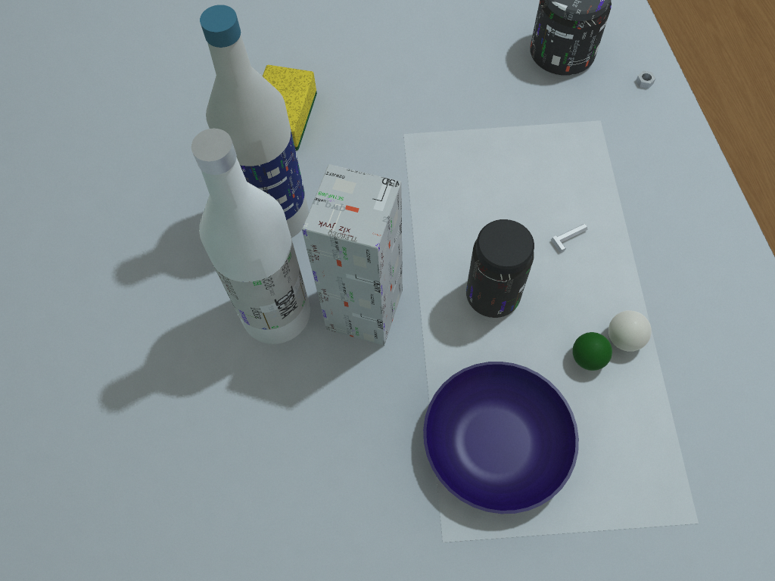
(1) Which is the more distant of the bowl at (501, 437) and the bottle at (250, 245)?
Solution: Between the bowl at (501, 437) and the bottle at (250, 245), the more distant from the lens is the bowl.
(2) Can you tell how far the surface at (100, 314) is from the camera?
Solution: Looking through the camera, the surface at (100, 314) is about 0.820 metres away.
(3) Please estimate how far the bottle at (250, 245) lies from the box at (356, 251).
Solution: The estimated distance from the box at (356, 251) to the bottle at (250, 245) is 0.090 metres.
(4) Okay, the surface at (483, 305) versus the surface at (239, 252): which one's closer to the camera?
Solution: Looking at the surface at (483, 305) and the surface at (239, 252), what sits nearer the lens is the surface at (239, 252).
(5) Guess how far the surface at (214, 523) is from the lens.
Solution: The surface at (214, 523) lies at roughly 0.719 metres from the camera.
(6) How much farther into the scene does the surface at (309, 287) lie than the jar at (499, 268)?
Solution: Taking the jar at (499, 268) as the reference, the surface at (309, 287) is farther away by 0.124 metres.
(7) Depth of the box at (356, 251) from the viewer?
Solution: The distance from the camera to the box at (356, 251) comes out to 0.618 metres.
